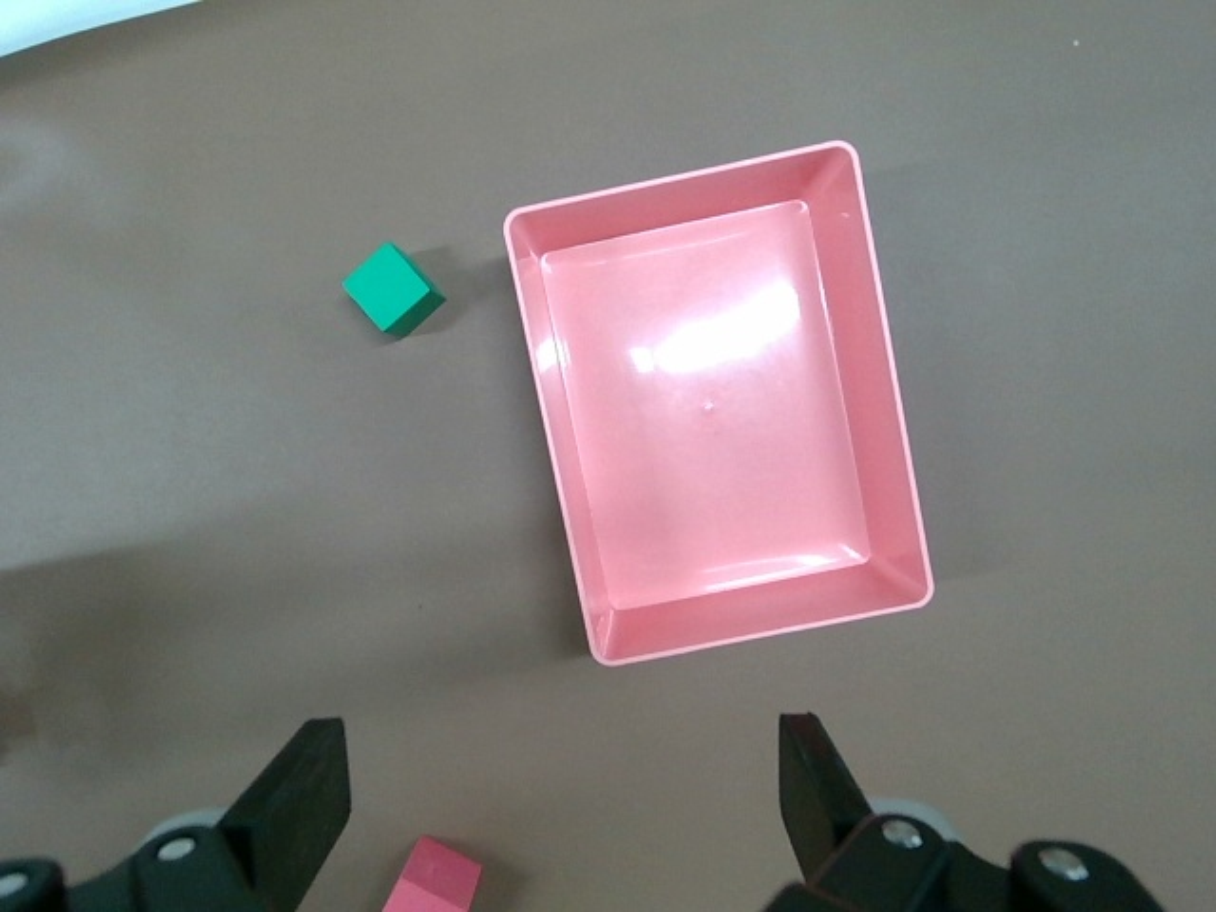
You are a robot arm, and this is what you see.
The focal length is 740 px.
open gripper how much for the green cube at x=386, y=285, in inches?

roughly 2.3 in

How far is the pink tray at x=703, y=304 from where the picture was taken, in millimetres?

roughly 587 mm

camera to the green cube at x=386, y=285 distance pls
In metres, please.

roughly 0.547 m

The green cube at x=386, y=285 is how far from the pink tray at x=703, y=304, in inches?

roughly 9.6 in

